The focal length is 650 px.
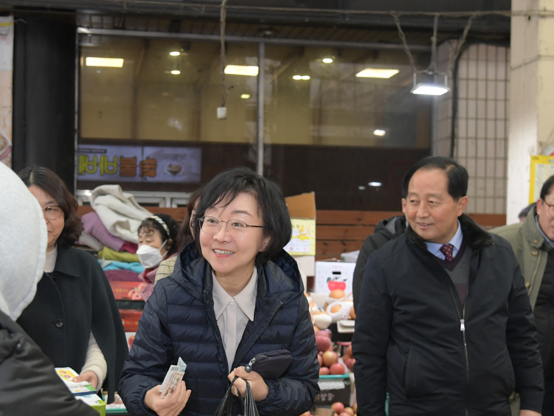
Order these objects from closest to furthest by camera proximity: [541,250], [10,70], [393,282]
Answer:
[393,282]
[541,250]
[10,70]

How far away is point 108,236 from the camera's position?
19.6 feet

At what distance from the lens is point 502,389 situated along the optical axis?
2708 millimetres

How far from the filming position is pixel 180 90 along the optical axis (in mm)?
7686

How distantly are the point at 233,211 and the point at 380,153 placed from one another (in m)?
6.27

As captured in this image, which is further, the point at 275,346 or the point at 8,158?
the point at 8,158

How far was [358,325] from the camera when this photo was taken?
2863mm

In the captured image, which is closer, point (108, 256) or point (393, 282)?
point (393, 282)

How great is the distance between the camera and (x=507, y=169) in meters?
8.01

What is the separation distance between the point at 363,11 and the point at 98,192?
356cm

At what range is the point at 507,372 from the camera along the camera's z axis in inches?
108

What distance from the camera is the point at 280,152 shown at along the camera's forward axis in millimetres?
7873

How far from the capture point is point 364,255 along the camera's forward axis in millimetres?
3689

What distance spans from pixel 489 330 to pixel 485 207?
5.42 m

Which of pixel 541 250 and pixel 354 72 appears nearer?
pixel 541 250

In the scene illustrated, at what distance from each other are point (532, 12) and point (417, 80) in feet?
7.78

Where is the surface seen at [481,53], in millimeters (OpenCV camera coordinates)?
(2416, -1830, 8066)

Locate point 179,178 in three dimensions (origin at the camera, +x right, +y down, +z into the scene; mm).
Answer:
(-1150, -343, 7545)

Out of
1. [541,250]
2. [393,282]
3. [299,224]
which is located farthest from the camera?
[299,224]

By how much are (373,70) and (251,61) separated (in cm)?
153

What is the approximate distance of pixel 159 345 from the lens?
2.09m

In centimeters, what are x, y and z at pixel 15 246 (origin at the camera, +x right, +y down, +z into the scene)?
(-41, 6, 99)

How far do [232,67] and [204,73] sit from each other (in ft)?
1.11
